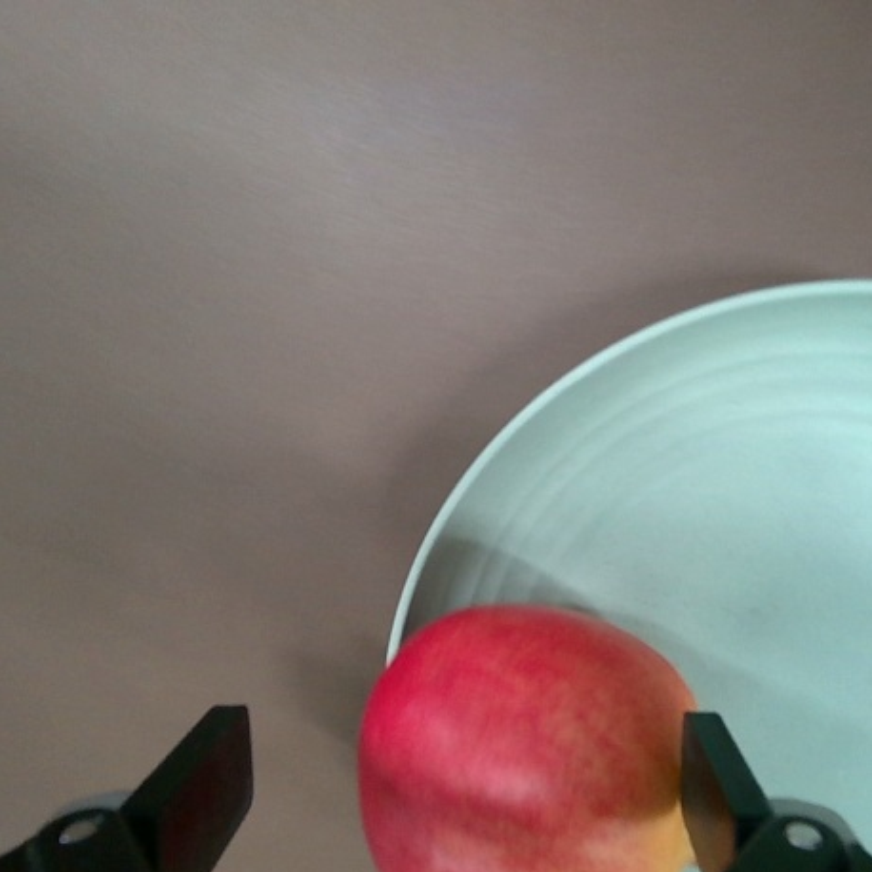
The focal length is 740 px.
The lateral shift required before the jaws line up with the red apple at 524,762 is 0.4 inches to the right.
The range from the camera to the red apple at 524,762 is 5.7 inches.
